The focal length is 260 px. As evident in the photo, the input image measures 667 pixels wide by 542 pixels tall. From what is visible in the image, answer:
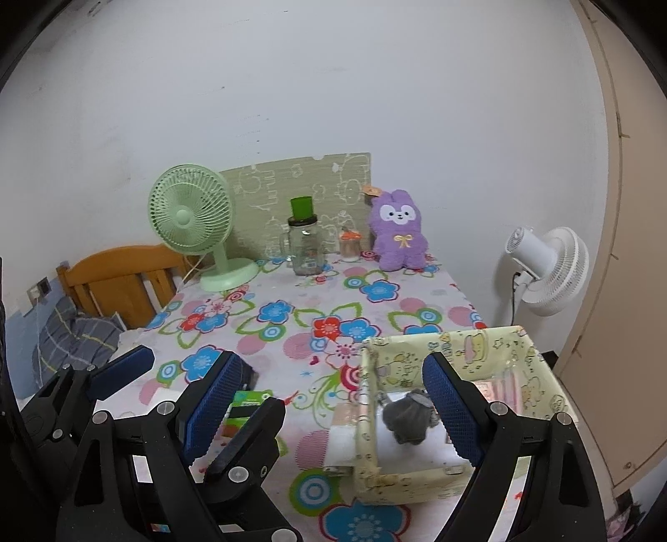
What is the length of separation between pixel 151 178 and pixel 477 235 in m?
1.065

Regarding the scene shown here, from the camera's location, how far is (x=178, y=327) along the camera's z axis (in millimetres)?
475

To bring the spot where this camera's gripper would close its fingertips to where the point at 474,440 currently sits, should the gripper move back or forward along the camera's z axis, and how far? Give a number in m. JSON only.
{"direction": "back", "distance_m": 0.070}

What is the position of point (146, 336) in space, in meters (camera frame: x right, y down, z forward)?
(-0.406, 0.111, 0.449)

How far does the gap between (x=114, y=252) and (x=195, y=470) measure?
89.1 centimetres

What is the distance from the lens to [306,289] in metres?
0.570

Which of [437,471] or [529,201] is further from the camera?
[529,201]

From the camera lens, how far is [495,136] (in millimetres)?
556

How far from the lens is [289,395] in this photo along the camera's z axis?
319 mm

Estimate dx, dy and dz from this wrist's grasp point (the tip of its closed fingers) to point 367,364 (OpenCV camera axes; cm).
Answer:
(3.2, 3.6, 9.9)

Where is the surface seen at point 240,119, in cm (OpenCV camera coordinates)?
(-24.9, -45.7, 56.5)

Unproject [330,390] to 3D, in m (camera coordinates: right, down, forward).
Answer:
(-0.002, 0.139, 0.323)

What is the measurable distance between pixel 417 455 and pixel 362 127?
0.700 meters

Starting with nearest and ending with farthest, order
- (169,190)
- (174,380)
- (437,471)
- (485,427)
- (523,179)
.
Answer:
(485,427)
(437,471)
(174,380)
(169,190)
(523,179)

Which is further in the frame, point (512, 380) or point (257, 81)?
point (257, 81)

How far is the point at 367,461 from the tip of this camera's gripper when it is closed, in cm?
9.0

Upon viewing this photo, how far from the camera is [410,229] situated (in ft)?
1.945

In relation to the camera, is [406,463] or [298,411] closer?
[406,463]

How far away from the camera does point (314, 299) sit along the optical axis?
1.738ft

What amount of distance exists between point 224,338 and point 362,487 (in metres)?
0.380

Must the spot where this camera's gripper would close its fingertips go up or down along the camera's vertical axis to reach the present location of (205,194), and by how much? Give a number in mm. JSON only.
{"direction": "up", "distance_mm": 223}

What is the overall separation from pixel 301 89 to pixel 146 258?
0.730 meters

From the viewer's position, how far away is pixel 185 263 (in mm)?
724

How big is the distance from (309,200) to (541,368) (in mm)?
538

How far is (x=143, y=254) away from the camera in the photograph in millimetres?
713

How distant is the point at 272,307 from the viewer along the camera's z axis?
0.520 m

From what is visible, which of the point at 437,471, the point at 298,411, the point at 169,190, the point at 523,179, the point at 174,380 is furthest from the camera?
the point at 523,179
